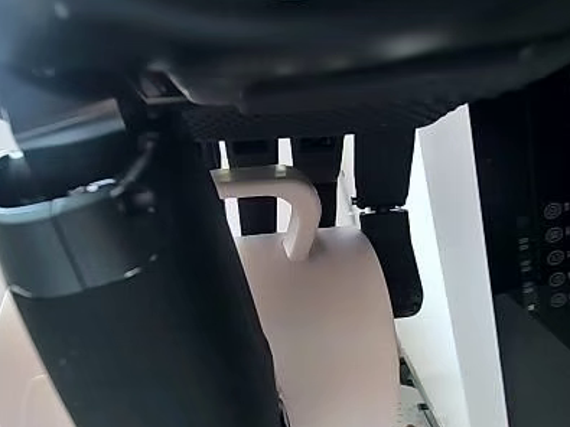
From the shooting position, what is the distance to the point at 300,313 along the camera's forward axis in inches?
4.89

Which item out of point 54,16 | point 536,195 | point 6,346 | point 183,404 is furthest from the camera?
point 536,195

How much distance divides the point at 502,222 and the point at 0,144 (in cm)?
79.2

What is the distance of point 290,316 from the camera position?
124mm

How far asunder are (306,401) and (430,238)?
0.962 feet

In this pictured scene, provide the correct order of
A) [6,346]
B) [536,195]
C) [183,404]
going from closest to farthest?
1. [183,404]
2. [6,346]
3. [536,195]

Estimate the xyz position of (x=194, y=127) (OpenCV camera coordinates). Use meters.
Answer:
(-0.016, -0.015, 0.080)

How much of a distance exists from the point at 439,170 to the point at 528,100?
95 mm

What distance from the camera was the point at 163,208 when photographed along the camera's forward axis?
6.1 centimetres

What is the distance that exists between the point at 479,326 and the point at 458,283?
54 millimetres

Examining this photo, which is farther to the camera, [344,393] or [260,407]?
[344,393]

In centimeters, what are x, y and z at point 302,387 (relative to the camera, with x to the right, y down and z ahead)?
(0.5, 4.9, 11.8)

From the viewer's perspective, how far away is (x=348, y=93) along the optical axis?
2.25 inches

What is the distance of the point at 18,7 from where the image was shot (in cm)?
4.6

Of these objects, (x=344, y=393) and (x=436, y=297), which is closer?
(x=344, y=393)

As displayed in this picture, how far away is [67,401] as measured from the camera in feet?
0.215

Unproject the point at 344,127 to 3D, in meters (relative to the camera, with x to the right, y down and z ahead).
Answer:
(0.011, -0.016, 0.086)

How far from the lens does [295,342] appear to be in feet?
0.395

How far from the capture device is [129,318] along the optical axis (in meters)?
0.061

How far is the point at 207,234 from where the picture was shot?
0.217ft

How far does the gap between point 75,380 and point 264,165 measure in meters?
0.081

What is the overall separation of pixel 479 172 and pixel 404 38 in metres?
0.367

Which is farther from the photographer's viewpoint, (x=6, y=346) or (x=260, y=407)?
(x=6, y=346)
